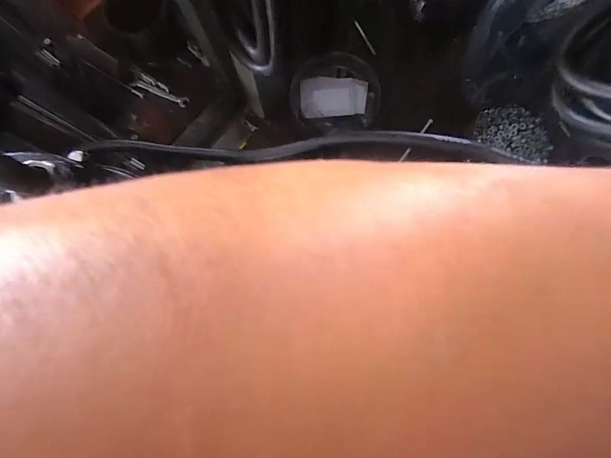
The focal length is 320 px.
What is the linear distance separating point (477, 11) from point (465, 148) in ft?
1.444

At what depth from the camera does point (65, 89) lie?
448 mm

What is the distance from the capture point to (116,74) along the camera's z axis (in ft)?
1.771

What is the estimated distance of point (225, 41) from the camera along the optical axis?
1.578ft

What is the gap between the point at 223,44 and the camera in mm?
485

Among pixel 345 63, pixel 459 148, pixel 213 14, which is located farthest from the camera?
pixel 345 63

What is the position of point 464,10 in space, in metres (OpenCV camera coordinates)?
(0.231, -0.318, 0.471)

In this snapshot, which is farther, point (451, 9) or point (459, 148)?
point (451, 9)

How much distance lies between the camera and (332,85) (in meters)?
0.513

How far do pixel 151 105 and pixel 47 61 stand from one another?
6.12 inches

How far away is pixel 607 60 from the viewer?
0.439ft

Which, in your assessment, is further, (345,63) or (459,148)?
(345,63)

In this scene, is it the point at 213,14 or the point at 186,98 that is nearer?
the point at 213,14

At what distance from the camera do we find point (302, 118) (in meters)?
0.508

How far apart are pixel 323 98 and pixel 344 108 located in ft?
0.121

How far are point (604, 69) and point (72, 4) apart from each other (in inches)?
28.16

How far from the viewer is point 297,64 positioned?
1.591 feet

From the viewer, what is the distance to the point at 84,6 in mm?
549

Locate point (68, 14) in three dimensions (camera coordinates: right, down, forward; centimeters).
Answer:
(-39.1, -35.3, 53.4)

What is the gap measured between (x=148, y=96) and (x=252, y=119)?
190mm

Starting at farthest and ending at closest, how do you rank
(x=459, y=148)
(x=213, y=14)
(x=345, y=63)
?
(x=345, y=63) → (x=213, y=14) → (x=459, y=148)

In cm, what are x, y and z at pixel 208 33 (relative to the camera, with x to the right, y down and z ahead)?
(-14.2, -28.6, 47.3)
